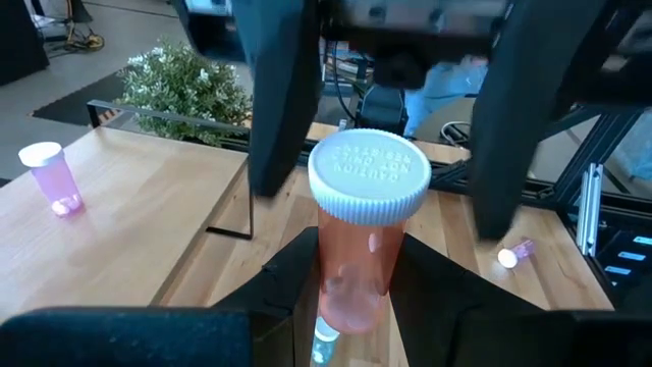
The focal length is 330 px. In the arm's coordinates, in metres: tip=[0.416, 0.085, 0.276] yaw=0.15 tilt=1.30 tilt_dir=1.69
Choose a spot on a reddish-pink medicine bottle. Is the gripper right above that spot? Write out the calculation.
Reddish-pink medicine bottle: at (359, 245)
Going straight down, the gripper lands at: (358, 243)
Gap right in the picture: about -0.004 m
Gap up in the picture: about -0.023 m
Picture right, in the arm's axes = (cos(yaw), sin(yaw)) = (cos(0.15), sin(0.15)) = (0.989, 0.149)
Picture up, in the arm's axes = (-sin(yaw), cos(yaw)) = (-0.149, 0.989)
Move = gap right * picture right + gap up * picture up = -0.004 * (0.989, 0.149) + (-0.023) * (-0.149, 0.989) = (-0.001, -0.023) m
Goal = tip + move = (0.416, 0.085) + (-0.001, -0.023) = (0.415, 0.062) m
Length of the move = sqrt((-0.001)^2 + (-0.023)^2) = 0.023 m
Lined up (within 0.02 m)? 0.023 >= 0.02, so no
